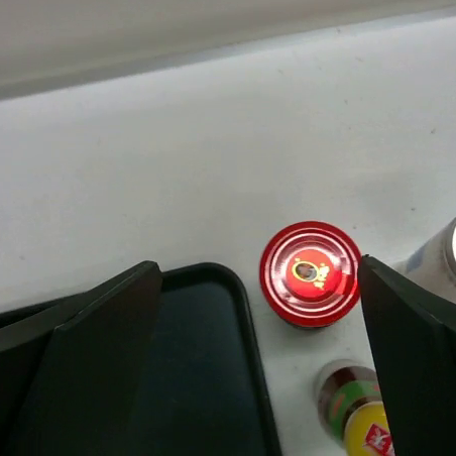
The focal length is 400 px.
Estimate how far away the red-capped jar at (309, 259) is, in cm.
24.9
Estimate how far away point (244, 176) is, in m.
0.42
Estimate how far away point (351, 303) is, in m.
0.24
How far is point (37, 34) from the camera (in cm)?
44.0
